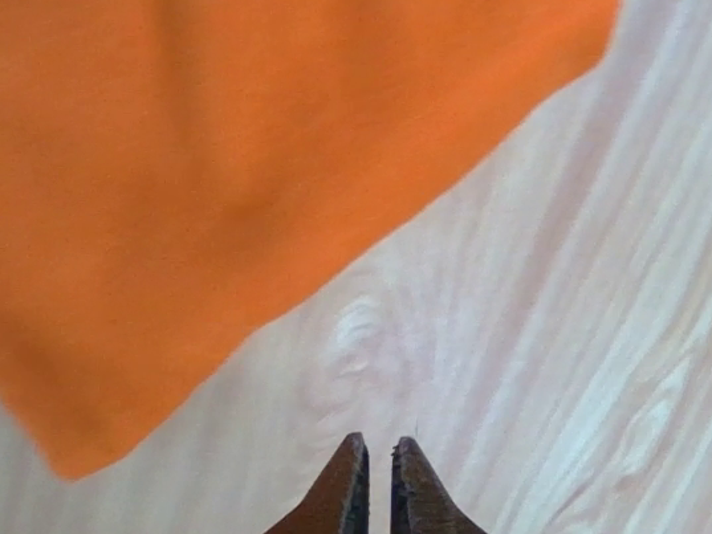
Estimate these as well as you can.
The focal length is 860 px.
<question>Depth reading at the surface at x=606, y=432? Give it in centimeters. Digits only.</question>
<answer>25</answer>
<question>Is the surface at x=173, y=93 nearer than 8.8 centimeters to the camera or not? (Y/N)</question>
<answer>N.</answer>
<question>what is distance of the surface at x=248, y=321 to the camera
Give it in centimeters. Digits only.</question>
<answer>23</answer>
<question>distance camera the surface at x=354, y=305
Give it in centimeters. Digits only.</question>
<answer>23</answer>
<question>Does the surface at x=296, y=153 fall at a range of less than 48 centimeters from the camera? (Y/N)</question>
<answer>Y.</answer>
<question>camera to the surface at x=182, y=420 distance pls
Give it in centimeters. Digits only.</question>
<answer>23</answer>
<question>The surface at x=45, y=256 and the surface at x=296, y=153: distance? Give it in centimeters. Digits only.</question>
<answer>7</answer>
<question>Checking: how far is the surface at x=45, y=256 from my camera right now? Give it in centimeters. Digits only.</question>
<answer>21</answer>
